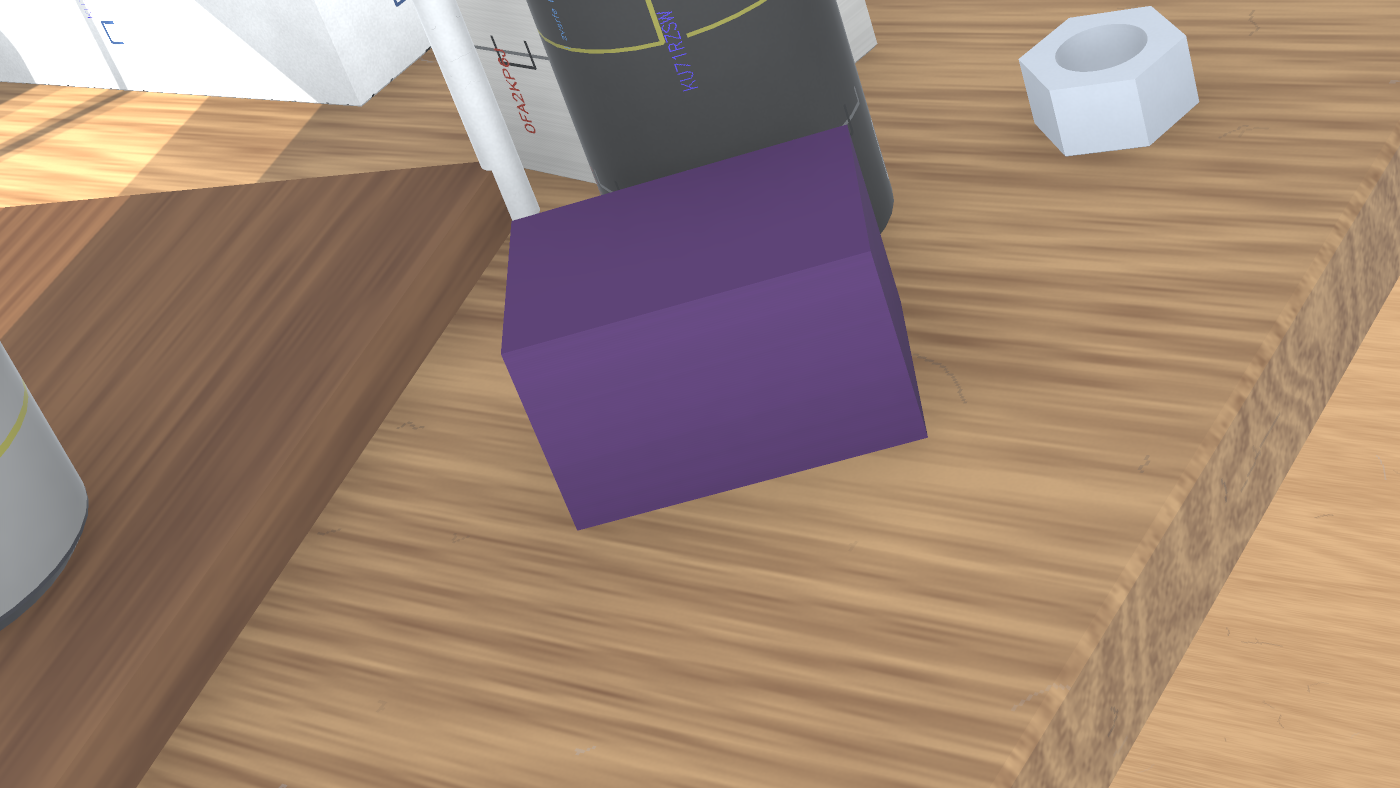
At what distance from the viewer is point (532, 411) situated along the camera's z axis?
411 mm

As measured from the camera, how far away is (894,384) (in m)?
0.410

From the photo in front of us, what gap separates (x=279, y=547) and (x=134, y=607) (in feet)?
0.113

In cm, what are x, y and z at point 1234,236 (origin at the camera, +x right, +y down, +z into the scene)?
(10.7, -3.1, 44.0)

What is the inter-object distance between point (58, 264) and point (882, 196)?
219 millimetres

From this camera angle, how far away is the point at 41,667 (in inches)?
16.37

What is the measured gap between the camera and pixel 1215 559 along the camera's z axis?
398mm

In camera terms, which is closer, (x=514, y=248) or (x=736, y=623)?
(x=736, y=623)

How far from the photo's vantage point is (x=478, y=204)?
0.520m

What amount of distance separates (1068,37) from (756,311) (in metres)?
0.132

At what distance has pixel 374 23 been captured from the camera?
2.029 feet

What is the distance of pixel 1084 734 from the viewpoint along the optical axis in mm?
362

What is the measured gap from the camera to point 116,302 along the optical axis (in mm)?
530

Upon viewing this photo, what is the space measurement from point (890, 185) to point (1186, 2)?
0.098 metres

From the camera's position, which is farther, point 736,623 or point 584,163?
point 584,163

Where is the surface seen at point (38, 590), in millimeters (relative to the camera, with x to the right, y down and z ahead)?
(-129, 38, 430)

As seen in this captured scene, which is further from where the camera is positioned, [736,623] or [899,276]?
[899,276]

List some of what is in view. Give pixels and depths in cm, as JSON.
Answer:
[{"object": "nut", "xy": [1109, 81], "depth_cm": 47.0}]
